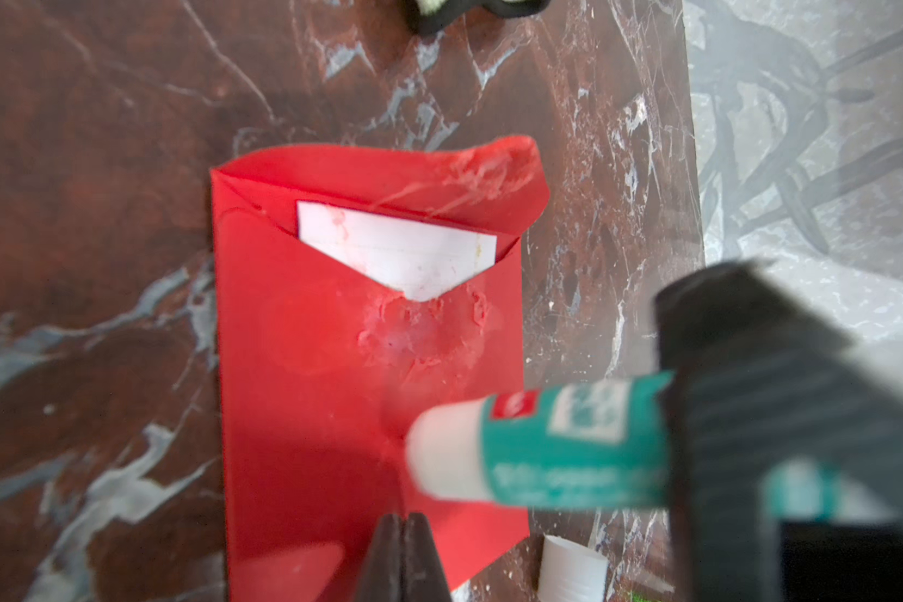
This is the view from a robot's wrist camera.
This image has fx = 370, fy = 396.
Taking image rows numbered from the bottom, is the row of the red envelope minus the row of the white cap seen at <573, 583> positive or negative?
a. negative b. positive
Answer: b. positive
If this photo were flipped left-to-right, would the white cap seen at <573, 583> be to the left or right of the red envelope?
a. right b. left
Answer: b. left
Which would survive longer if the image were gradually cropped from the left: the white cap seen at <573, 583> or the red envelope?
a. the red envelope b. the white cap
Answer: b. the white cap
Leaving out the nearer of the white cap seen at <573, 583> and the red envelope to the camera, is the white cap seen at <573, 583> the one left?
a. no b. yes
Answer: b. yes
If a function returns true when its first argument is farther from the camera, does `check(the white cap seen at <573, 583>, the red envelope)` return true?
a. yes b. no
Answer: a. yes
